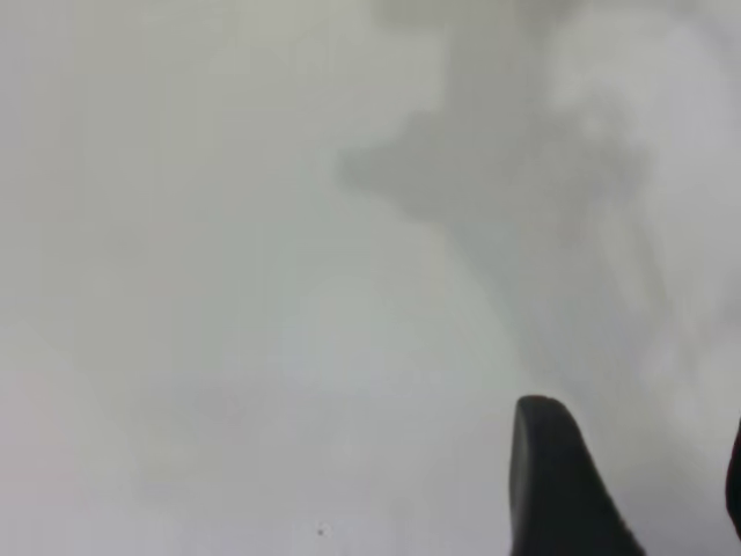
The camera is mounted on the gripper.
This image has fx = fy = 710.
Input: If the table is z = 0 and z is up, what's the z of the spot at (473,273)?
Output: 0 millimeters
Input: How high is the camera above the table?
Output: 403 millimeters
